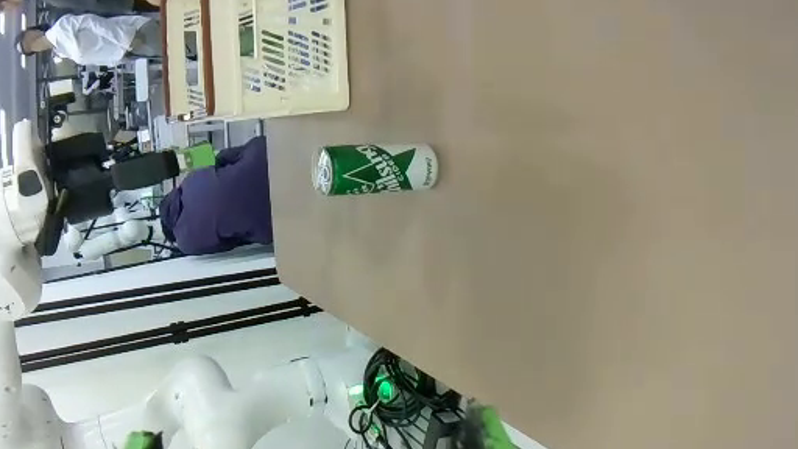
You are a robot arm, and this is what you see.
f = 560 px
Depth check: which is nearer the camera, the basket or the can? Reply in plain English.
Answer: It's the can.
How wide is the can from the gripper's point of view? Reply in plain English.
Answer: About 52 mm, judging by the image.
